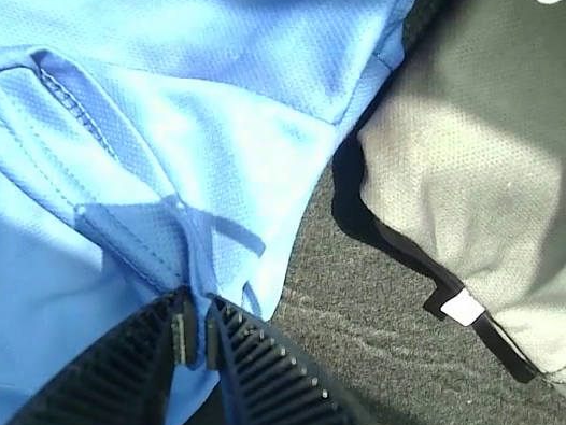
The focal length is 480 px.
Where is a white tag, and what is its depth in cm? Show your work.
Location: (464, 309)
Endpoints: (452, 298), (474, 321)
Apparent size = √((474 - 452)² + (321 - 298)²) = 32 px
Actual size ≈ 1.4 cm
Distance = focal length · actual size / apparent size = 480 · 1.4 / 32 = 21.0 cm
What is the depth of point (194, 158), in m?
0.156
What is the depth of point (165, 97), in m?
0.154
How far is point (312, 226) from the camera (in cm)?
20.6
